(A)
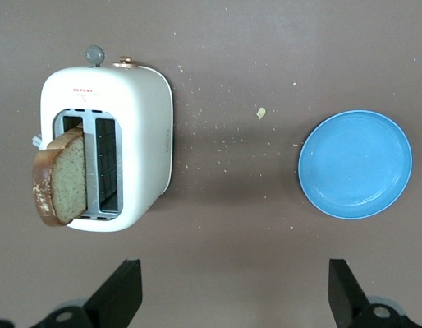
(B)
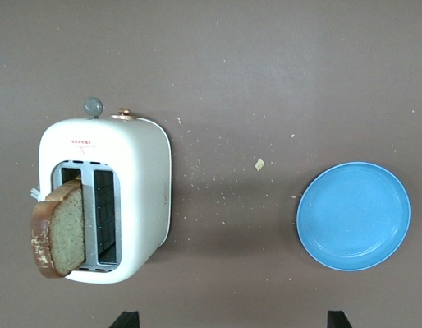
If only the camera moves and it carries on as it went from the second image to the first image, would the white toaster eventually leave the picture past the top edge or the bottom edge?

The top edge

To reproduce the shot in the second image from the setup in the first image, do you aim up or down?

Up

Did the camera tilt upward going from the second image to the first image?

No

